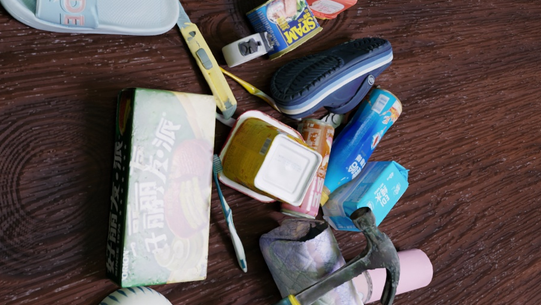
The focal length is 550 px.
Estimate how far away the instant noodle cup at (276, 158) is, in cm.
75.6
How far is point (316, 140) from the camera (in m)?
0.81
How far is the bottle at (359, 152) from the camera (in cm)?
89.9
